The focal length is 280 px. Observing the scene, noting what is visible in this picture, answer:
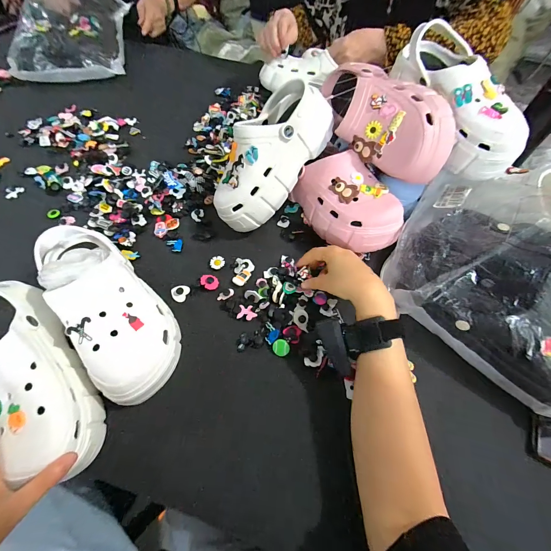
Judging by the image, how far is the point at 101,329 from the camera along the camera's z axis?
31.4 cm

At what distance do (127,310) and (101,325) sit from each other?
0.102 ft

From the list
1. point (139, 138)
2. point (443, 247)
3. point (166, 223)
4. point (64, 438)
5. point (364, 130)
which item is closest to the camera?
point (64, 438)

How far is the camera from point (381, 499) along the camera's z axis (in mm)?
270

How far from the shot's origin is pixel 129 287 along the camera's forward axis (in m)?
0.350

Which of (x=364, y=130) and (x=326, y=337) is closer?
(x=326, y=337)

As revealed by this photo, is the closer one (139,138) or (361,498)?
(361,498)

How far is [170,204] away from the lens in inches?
20.54

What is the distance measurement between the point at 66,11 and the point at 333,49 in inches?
27.68

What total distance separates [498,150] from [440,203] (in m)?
0.094

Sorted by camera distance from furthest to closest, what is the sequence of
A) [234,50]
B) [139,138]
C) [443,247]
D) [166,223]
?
1. [234,50]
2. [139,138]
3. [166,223]
4. [443,247]

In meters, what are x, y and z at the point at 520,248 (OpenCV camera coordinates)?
(0.304, -0.034, 0.344)

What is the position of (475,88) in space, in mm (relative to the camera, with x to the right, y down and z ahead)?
(276, -258, 382)

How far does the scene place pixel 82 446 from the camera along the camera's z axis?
0.288 meters

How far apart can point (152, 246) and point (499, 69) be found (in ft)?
7.841

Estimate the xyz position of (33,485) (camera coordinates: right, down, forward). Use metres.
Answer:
(-0.219, 0.191, 0.251)

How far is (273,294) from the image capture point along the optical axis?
426 mm

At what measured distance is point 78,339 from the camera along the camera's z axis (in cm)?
30.5

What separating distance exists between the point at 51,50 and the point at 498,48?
101.5cm

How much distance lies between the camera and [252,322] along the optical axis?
1.360 feet

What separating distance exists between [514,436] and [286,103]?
0.586 m

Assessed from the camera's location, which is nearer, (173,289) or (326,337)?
(326,337)

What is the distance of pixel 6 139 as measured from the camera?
0.606 metres
